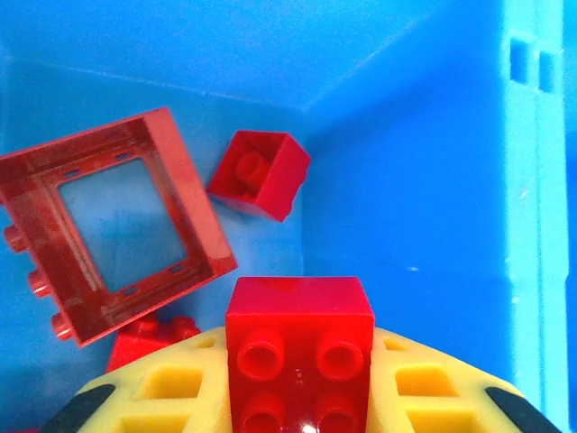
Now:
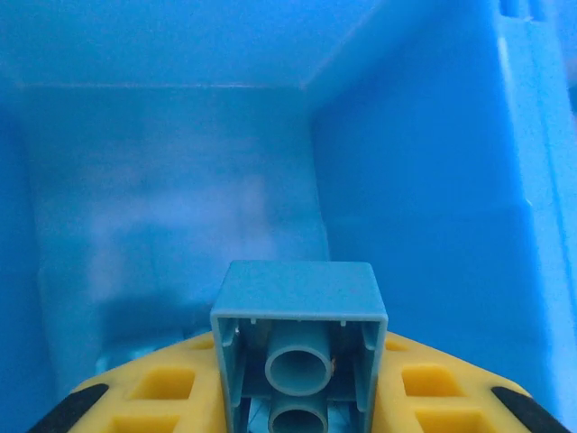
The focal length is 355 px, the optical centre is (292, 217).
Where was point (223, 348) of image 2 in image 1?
on the gripper
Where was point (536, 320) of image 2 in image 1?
out of view
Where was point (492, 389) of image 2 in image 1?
on the gripper
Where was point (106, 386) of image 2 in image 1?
on the gripper
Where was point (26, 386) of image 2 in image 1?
hidden
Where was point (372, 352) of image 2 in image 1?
on the gripper
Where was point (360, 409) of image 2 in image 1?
on the gripper
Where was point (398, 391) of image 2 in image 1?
on the gripper
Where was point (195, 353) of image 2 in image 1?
on the gripper
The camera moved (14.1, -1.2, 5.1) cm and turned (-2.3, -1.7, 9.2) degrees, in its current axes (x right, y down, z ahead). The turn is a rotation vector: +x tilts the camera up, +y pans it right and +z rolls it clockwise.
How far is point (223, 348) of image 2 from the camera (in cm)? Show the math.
In image 1: it moves with the camera, so can't triangulate
Estimated depth ≈ 6.4 cm
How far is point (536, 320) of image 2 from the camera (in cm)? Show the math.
In image 1: out of view, so can't triangulate
Estimated depth ≈ 8.2 cm
